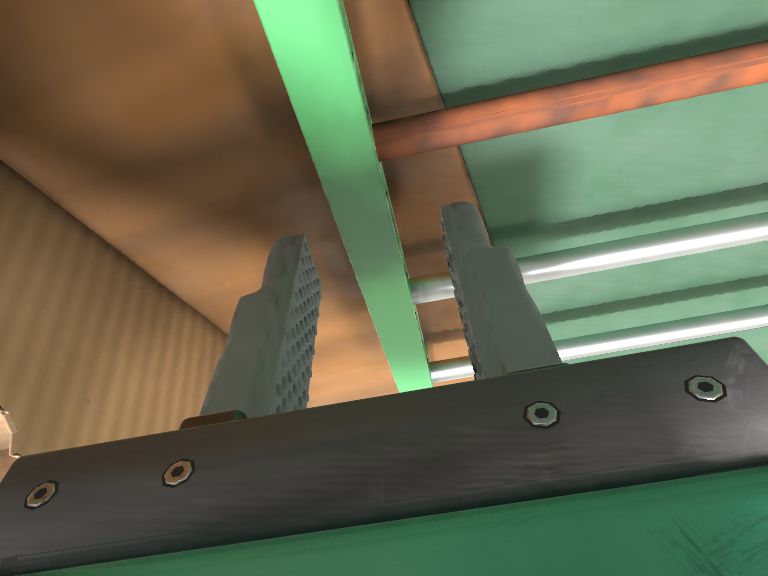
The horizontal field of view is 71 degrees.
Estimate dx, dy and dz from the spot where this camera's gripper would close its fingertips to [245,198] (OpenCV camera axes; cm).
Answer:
(-4.8, -2.0, 2.9)

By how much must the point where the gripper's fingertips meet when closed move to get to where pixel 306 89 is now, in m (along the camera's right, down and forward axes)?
(-0.016, -0.032, -0.044)

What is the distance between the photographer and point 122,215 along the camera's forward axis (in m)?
0.19

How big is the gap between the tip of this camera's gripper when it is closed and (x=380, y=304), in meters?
0.03

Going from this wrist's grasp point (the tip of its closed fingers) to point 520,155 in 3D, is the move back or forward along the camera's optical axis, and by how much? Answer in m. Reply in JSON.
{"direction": "forward", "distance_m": 0.025}

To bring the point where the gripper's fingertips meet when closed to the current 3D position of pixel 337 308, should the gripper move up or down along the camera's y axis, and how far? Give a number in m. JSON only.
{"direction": "down", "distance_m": 0.022}

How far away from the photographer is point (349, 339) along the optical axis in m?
0.28

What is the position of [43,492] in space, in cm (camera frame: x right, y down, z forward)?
(-4.9, 2.9, 7.7)

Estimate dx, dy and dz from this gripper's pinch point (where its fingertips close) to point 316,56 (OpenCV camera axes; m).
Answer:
(-0.013, -0.037, -0.050)

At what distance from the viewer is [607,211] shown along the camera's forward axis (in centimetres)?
21.8

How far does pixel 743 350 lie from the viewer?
73 millimetres

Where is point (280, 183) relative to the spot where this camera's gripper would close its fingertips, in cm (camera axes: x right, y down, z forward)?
(-3.4, -2.4, 2.5)

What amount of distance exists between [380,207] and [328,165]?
2.1 cm

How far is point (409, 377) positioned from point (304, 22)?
0.537ft

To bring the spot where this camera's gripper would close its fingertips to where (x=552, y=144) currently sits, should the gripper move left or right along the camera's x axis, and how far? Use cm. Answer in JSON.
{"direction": "right", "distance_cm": 6.0}

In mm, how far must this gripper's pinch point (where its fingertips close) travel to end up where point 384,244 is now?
3

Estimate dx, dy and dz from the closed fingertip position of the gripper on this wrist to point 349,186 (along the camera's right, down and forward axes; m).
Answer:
(-0.008, -0.015, -0.019)

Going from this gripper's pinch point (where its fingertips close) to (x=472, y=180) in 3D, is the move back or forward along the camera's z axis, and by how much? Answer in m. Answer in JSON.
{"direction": "forward", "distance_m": 0.032}

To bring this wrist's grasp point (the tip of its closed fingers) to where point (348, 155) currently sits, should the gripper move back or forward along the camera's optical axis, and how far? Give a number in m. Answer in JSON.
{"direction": "back", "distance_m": 0.028}
